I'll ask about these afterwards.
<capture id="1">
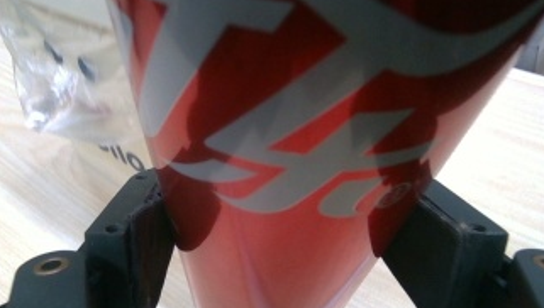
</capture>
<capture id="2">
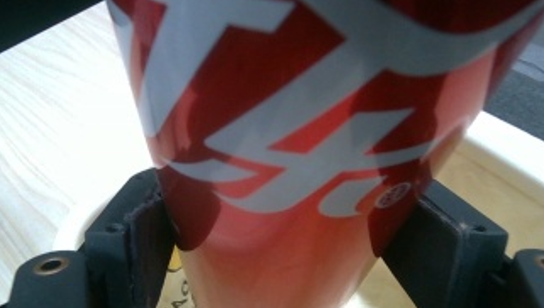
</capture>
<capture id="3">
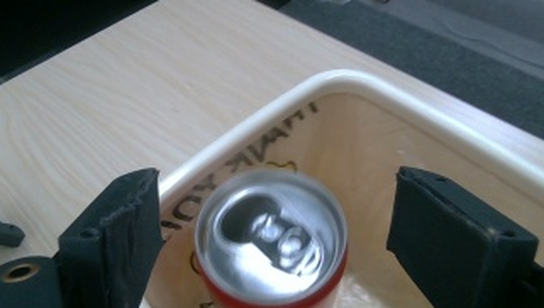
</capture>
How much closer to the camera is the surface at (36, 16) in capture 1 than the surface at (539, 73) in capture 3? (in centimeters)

119.8 cm.

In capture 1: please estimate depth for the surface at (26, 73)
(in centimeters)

18.5 cm.

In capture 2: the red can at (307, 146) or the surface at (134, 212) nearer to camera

The red can at (307, 146).

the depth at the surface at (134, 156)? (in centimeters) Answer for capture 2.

31.6 cm.

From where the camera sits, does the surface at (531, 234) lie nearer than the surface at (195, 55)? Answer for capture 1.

No.

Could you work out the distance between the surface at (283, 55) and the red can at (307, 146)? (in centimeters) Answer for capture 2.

1.3 cm.

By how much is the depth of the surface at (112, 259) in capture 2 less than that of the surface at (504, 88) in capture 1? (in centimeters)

31.2 cm.

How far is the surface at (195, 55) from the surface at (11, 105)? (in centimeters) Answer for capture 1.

34.7 cm.

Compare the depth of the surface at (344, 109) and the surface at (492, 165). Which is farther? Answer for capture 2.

The surface at (492, 165).

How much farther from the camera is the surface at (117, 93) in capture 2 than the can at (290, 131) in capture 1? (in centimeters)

31.4 cm.

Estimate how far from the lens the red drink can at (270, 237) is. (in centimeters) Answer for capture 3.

13.2 cm.

